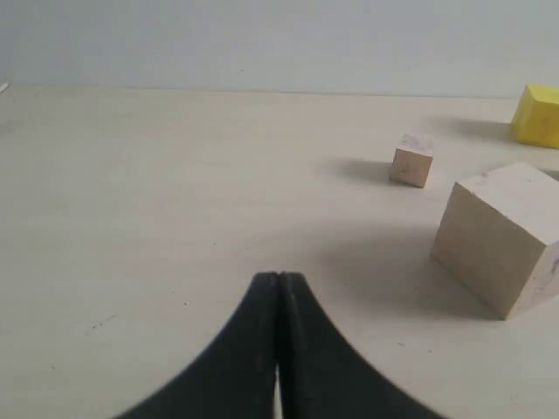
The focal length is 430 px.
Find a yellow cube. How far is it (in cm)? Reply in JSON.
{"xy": [537, 116], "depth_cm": 54.3}
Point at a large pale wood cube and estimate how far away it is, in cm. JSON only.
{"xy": [500, 238], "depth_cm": 31.5}
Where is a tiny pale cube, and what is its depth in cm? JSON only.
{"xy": [410, 159], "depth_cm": 46.0}
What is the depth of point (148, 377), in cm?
28.1
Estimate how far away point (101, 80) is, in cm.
64.9
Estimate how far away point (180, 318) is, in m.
0.32
